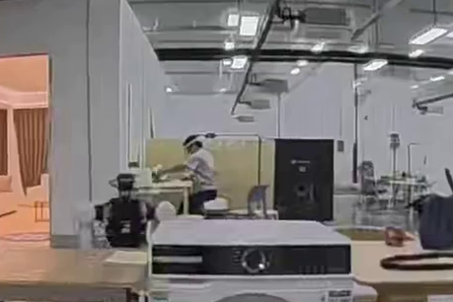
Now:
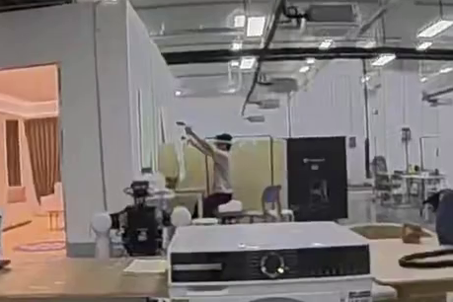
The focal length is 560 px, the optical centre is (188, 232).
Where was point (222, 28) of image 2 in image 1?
[215, 26]
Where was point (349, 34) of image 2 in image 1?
[342, 37]
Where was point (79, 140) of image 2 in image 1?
[67, 132]
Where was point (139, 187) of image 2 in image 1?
[125, 180]
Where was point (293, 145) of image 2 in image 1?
[281, 146]
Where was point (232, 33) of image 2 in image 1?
[225, 31]
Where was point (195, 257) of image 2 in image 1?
[177, 249]
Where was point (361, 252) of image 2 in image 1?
[343, 251]
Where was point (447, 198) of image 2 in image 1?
[432, 204]
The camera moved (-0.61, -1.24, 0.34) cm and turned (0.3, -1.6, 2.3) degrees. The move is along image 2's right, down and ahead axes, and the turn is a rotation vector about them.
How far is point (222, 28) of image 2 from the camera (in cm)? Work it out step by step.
Match in image 1: (215, 26)
Lens distortion: too large to triangulate
Estimated depth ≈ 878.6 cm
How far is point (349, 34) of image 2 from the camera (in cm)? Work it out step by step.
Match in image 1: (342, 37)
Lens distortion: too large to triangulate
Estimated depth ≈ 831.0 cm
